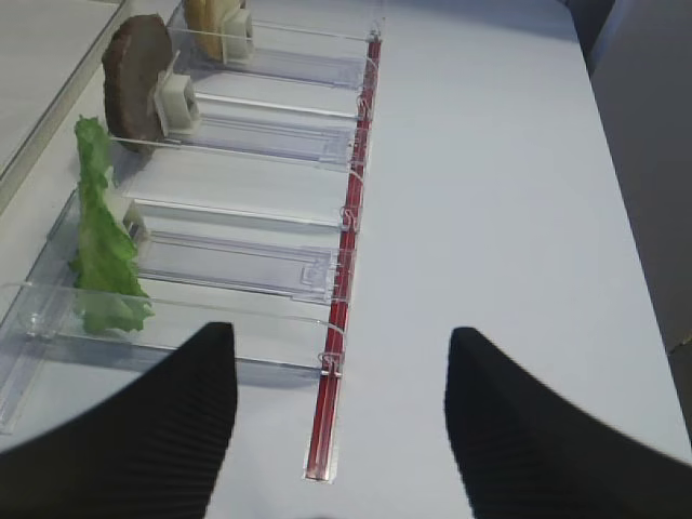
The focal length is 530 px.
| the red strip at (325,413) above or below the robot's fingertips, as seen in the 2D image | Below |
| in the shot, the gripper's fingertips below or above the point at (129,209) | Below |
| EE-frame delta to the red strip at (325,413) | Left 1.1 centimetres, then down 12.1 centimetres, then forward 12.6 centimetres |
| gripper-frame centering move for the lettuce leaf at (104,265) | Left 12.0 centimetres, then down 3.9 centimetres |
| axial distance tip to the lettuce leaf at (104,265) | 13.8 centimetres |
